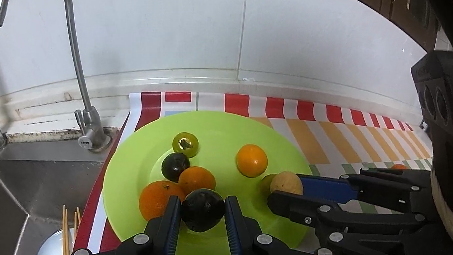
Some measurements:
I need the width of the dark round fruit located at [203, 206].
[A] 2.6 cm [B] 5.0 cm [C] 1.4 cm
[A]
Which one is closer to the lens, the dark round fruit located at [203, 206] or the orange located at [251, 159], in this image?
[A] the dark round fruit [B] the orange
[A]
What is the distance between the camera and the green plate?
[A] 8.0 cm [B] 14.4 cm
[B]
